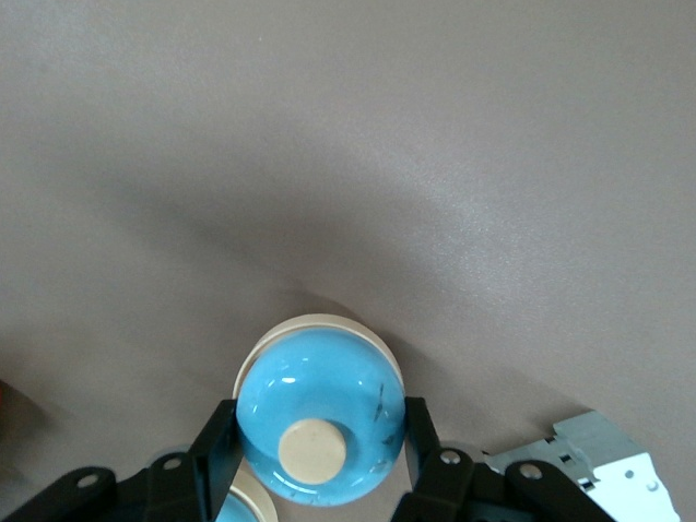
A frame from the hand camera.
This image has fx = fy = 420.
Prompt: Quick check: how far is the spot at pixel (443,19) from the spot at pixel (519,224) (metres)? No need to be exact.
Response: 0.09

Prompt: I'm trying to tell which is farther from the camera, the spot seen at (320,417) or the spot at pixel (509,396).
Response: spot at pixel (509,396)

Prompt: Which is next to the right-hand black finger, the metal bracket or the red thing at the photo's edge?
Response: The metal bracket is next to the right-hand black finger.

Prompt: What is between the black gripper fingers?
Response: A round, shiny blue dome with a cream knob and rim is between the fingers.

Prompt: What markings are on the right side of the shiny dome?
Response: dark scuffs or scratches

